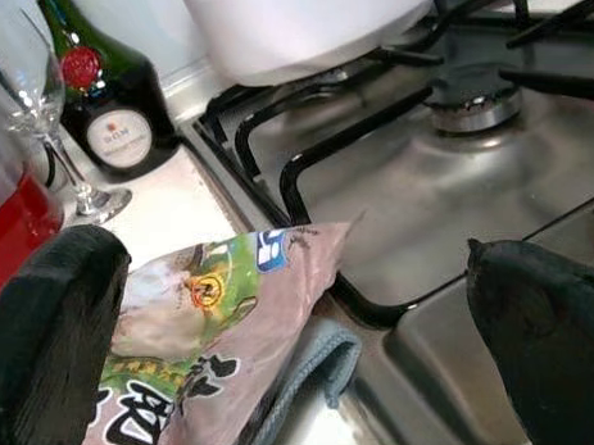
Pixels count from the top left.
I want to know how far the surface at (297, 304) is from the camera.
It's about 0.18 m away.
Order the surface at (279, 422) and the surface at (277, 298) by distance to the camera: which is closest?
The nearer one is the surface at (279, 422).
For the surface at (300, 418) and the surface at (556, 1), which is farther from the camera?
The more distant is the surface at (556, 1).
Estimate the true distance between the surface at (557, 421) and the surface at (277, 298).
It comes to 0.12 m.
Check whether the surface at (557, 421) lies at a greater depth than the surface at (23, 407).
yes
